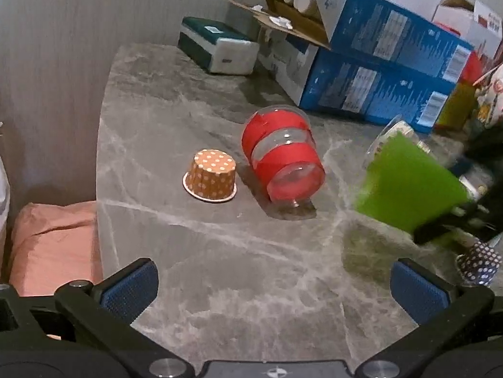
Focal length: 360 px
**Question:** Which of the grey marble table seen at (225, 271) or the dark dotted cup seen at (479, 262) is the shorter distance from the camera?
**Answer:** the grey marble table

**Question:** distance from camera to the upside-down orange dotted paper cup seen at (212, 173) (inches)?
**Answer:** 11.3 in

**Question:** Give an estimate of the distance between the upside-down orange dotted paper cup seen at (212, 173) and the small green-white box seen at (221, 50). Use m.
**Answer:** 0.310 m

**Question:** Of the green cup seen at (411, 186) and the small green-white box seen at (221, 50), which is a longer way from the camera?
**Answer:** the small green-white box

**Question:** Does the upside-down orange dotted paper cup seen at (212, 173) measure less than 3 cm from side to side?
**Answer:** no

